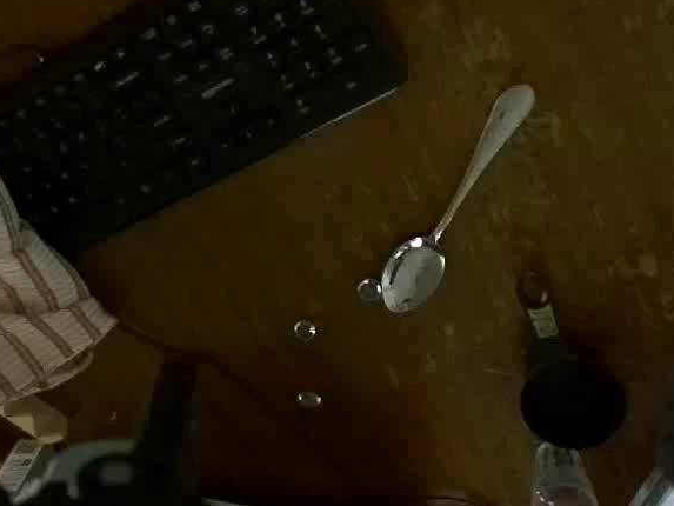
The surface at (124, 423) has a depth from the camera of 31.6 inches.
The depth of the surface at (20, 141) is 25.3 inches.
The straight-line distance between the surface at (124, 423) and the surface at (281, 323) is 8.0 inches.
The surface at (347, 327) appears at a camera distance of 28.3 inches.
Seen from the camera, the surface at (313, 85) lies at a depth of 23.7 inches.
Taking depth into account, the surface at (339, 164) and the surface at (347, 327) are 5.8 inches apart.
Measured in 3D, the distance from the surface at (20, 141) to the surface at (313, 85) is 9.0 inches.
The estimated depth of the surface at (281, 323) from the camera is 28.5 inches.
